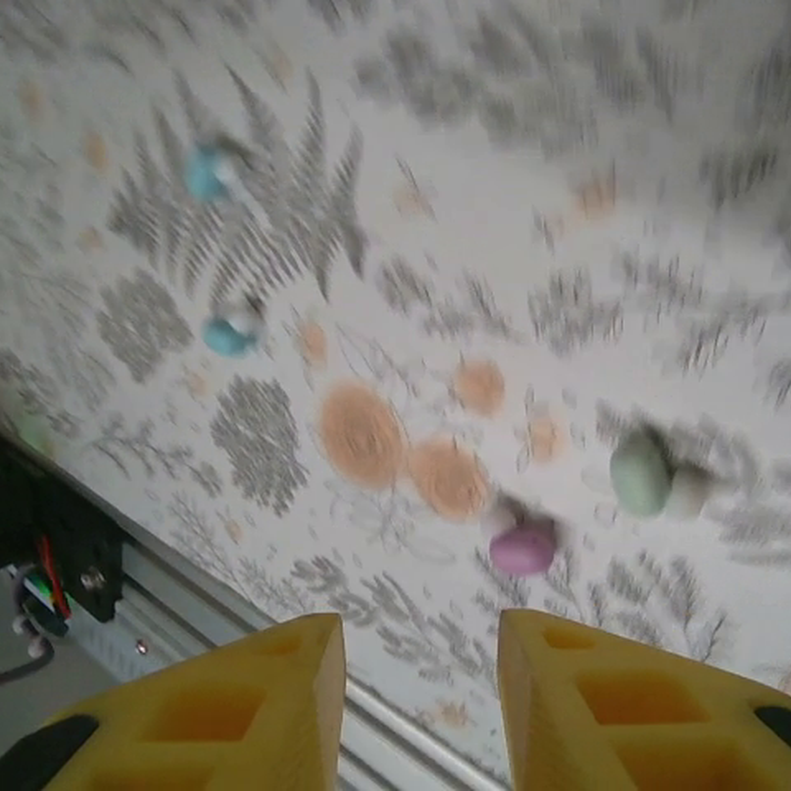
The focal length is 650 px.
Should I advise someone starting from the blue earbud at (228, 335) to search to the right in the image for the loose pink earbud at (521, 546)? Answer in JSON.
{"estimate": "yes"}
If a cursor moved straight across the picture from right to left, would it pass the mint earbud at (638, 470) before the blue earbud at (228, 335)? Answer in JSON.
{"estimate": "yes"}
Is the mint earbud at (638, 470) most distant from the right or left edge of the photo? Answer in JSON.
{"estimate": "left"}
